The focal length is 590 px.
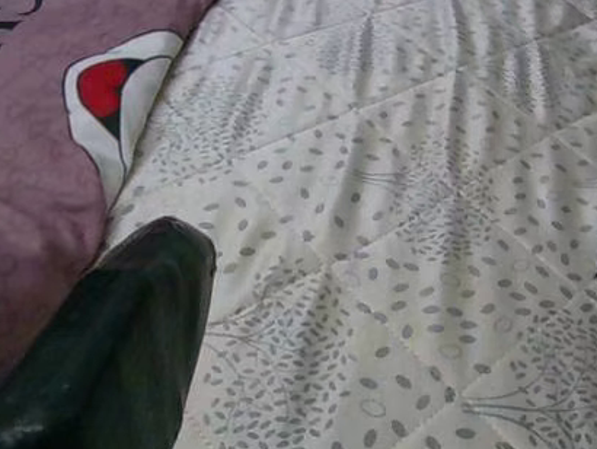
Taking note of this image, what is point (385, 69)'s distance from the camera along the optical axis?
0.451 m

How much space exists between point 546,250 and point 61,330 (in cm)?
32.2

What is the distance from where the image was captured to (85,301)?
0.073 m

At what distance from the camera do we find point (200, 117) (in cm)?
39.8

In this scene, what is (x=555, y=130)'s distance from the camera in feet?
1.365

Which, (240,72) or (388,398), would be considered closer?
(388,398)

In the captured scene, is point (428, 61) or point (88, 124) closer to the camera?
point (88, 124)

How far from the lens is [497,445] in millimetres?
261

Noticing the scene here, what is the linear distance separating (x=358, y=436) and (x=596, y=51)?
409 mm

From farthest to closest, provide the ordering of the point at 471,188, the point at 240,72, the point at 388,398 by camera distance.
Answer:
the point at 240,72 → the point at 471,188 → the point at 388,398

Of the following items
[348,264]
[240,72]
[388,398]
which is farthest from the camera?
[240,72]

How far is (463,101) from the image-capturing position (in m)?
0.432

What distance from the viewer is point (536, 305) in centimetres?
31.2

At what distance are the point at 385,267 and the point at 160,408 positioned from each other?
0.252 meters

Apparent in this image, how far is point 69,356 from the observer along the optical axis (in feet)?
0.211

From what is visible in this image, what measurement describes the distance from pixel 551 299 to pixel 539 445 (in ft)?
0.283

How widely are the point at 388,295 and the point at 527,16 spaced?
350 millimetres

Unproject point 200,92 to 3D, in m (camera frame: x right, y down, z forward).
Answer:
(-0.066, -0.090, 0.416)

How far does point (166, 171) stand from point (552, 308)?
9.26 inches

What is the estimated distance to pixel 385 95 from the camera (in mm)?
428

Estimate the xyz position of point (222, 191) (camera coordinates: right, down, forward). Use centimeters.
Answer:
(-4.4, -1.9, 35.4)

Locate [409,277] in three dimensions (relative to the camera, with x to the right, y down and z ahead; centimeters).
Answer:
(6.1, 2.9, 32.1)

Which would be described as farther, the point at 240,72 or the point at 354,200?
the point at 240,72
